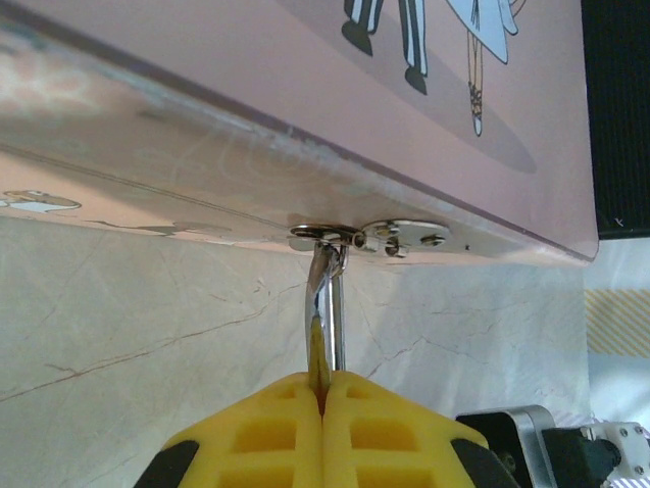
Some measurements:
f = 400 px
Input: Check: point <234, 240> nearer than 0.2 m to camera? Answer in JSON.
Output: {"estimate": true}
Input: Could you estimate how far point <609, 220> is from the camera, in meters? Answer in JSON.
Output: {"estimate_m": 0.419}
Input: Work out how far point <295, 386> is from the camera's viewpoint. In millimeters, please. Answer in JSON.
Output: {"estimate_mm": 82}
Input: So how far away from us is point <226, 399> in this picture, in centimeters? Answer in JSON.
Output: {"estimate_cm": 12.9}
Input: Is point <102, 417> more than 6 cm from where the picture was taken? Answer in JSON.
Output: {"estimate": true}
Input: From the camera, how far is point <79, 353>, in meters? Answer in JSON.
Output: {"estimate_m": 0.099}
